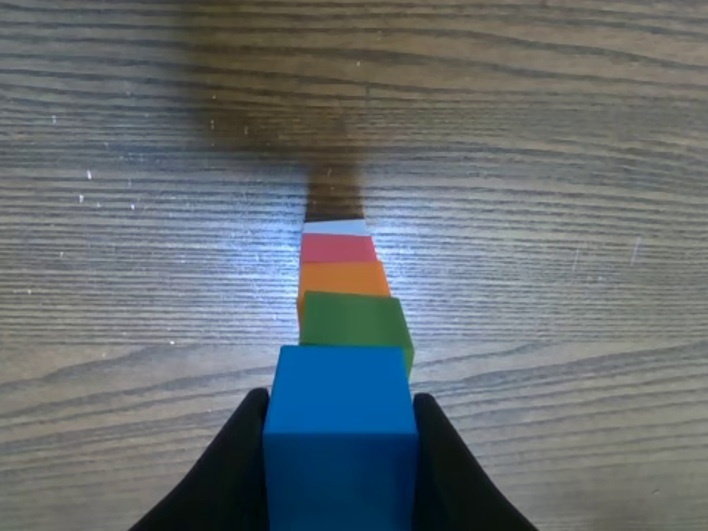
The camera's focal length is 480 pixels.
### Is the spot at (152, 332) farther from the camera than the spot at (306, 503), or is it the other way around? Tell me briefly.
It's the spot at (152, 332).

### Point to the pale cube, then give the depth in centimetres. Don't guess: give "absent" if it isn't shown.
(338, 227), 19.7 cm

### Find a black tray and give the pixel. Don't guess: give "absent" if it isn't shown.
absent

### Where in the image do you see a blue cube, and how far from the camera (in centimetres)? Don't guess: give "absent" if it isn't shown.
(341, 434), 7.9 cm

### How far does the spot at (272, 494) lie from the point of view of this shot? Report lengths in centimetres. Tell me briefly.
I'd estimate 6.5 cm.

